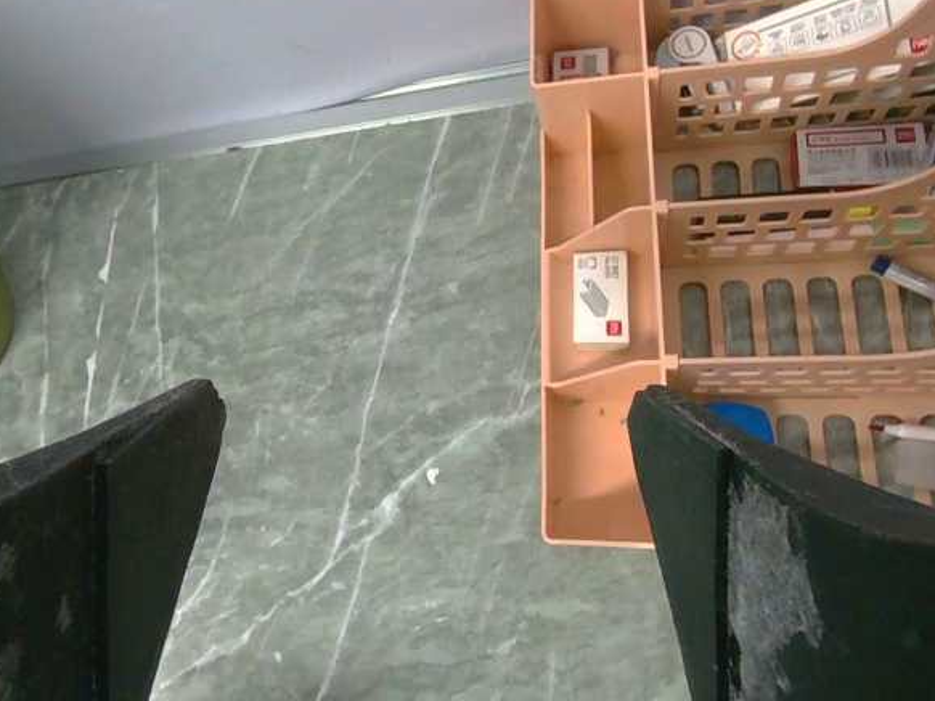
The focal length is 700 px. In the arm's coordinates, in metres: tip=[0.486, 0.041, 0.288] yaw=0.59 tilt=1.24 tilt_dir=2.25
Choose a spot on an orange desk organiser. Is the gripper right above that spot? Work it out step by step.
Orange desk organiser: at (616, 121)
Where the gripper would land: (551, 501)
Error right in the image ≈ 0.050 m
Error up in the image ≈ 0.213 m
Image right, in the arm's axes = (cos(yaw), sin(yaw)) = (cos(0.59), sin(0.59)) = (0.831, 0.556)
Image up, in the arm's axes = (-sin(yaw), cos(yaw)) = (-0.556, 0.831)
Move = error right × image right + error up × image up = 0.050 × (0.831, 0.556) + 0.213 × (-0.556, 0.831) = (-0.077, 0.205) m
Target = tip + move = (0.486, 0.041) + (-0.077, 0.205) = (0.409, 0.246) m
Length of the move = √((-0.077)² + 0.205²) = 0.219 m
Lined up (within 0.02 m)? 0.219 ≥ 0.02, so no
